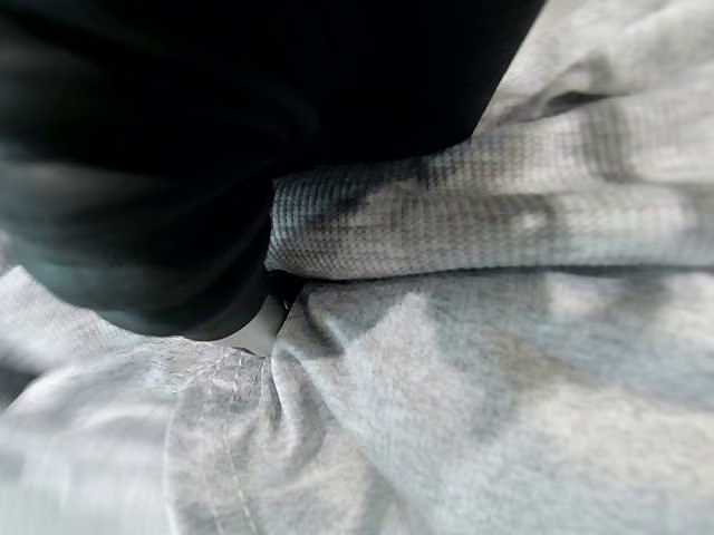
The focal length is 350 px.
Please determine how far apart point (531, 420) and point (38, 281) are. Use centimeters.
Close to 12.5 cm.
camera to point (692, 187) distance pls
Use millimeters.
The camera is 104 mm from point (692, 187).
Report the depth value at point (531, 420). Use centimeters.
That's 10.1 cm.
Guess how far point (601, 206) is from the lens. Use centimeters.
I'd say 10.1 cm.
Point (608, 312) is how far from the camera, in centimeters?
That's 10.4 cm.
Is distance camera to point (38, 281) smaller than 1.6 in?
No.
